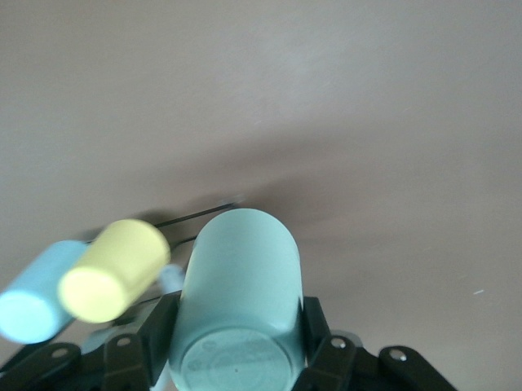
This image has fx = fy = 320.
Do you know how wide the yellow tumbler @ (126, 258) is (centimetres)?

6.4 centimetres

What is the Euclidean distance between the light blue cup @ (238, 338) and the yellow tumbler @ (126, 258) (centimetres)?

20.1 centimetres

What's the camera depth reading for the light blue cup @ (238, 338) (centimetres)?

12.4 centimetres

